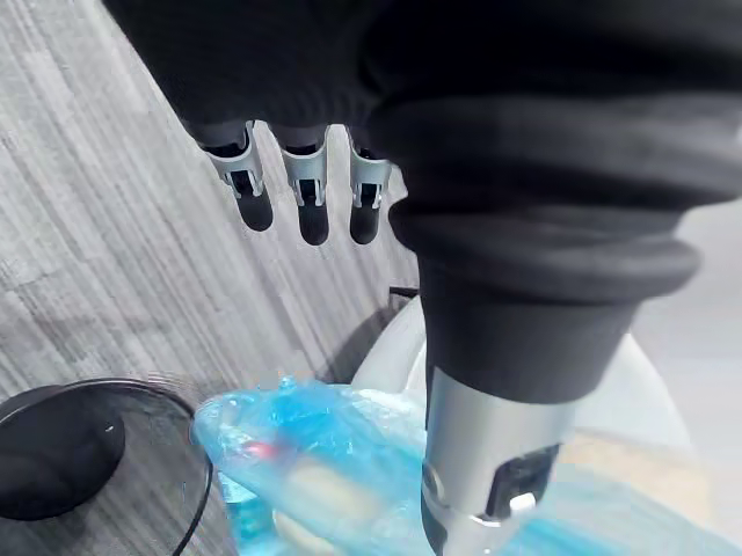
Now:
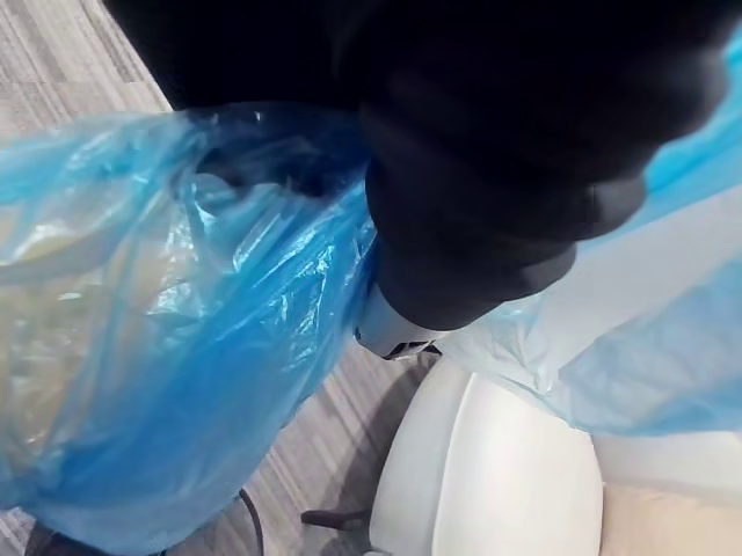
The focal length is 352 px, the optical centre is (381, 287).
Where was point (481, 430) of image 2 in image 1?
hidden
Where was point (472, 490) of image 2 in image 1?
hidden
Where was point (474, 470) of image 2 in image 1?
hidden
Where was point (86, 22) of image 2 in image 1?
out of view
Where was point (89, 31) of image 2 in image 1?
out of view
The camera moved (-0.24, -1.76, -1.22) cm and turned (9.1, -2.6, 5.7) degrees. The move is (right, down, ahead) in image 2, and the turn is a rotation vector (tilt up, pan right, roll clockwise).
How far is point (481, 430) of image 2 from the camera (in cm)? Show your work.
Match in image 1: hidden, so can't triangulate
Depth by eye ~ 57.5 cm
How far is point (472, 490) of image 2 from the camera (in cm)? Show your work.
Match in image 1: hidden, so can't triangulate
Depth by eye ~ 51.6 cm
